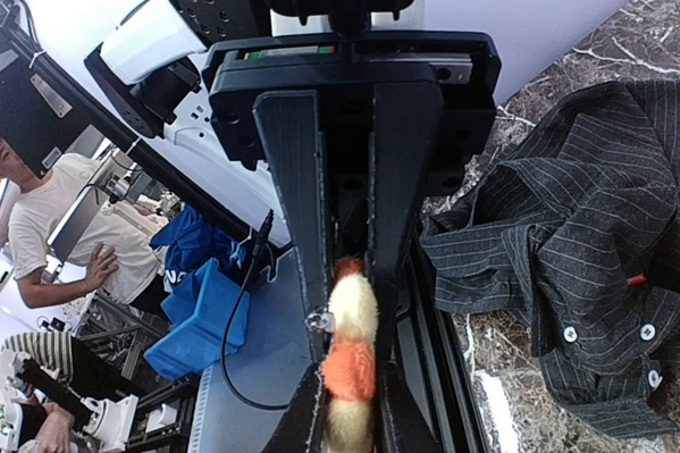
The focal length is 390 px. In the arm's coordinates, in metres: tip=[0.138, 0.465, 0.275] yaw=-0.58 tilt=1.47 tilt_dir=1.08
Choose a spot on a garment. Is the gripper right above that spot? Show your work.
Garment: at (611, 194)
Going straight down, the gripper lands: below the picture
Offset right in the picture ≈ 0.107 m
Offset up in the picture ≈ 0.114 m
Picture right, in the arm's axes = (cos(yaw), sin(yaw)) = (cos(-0.58), sin(-0.58)) = (0.836, -0.548)
Picture up, in the arm's axes = (-sin(yaw), cos(yaw)) = (0.548, 0.836)
Move = offset right · picture right + offset up · picture up = 0.107 · (0.836, -0.548) + 0.114 · (0.548, 0.836) = (0.152, 0.037) m
New position = tip + move = (0.138, 0.465) + (0.152, 0.037) = (0.290, 0.502) m
Length of the move = √(0.152² + 0.037²) = 0.156 m
Lined up (within 0.02 m)? 0.156 ≥ 0.02, so no
